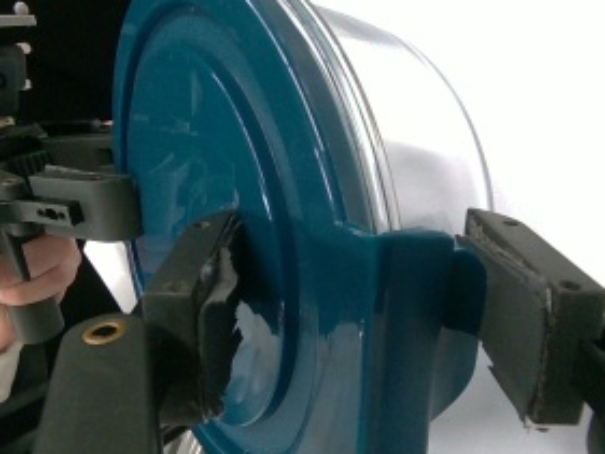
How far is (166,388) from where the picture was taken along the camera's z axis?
0.237 ft

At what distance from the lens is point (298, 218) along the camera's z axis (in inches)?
3.44

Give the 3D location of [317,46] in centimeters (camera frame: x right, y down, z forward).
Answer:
(0.3, -3.3, 8.5)

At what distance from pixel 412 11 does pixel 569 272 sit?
182mm

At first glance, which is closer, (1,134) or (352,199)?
(352,199)

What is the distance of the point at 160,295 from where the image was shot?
2.77 inches

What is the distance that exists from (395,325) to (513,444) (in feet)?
0.29

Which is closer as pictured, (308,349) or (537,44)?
(308,349)

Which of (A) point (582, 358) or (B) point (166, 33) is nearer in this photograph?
(A) point (582, 358)

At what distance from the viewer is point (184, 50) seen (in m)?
0.12

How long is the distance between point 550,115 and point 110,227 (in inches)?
6.27

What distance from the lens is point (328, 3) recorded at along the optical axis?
271 mm

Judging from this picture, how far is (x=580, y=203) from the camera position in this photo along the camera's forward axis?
0.460 feet

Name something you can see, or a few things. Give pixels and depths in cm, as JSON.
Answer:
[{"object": "lid", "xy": [222, 123], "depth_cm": 10.5}]

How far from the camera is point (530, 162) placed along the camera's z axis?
155mm

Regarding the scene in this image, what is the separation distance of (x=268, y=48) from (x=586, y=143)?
0.365 feet

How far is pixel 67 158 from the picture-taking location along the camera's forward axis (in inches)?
9.06

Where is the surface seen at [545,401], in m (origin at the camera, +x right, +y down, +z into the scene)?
(0.037, 0.026, 0.070)
